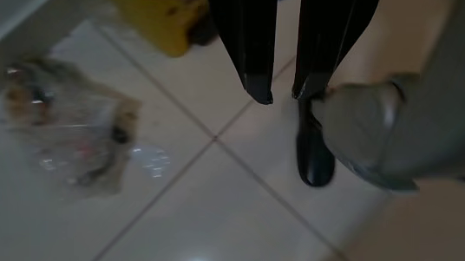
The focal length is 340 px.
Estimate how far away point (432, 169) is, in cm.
26.4
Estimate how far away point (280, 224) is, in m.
0.626
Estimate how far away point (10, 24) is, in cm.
54.1
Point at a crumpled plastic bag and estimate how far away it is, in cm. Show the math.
Position in the image: (72, 132)
Edge pixels: (5, 108), (132, 147)
Size in pixels = √((132 - 5)² + (147 - 108)²) = 133 px
Real size ≈ 21.6 cm
Distance = focal length × real size / size in pixels = 340 × 21.6 / 133 = 55.2 cm
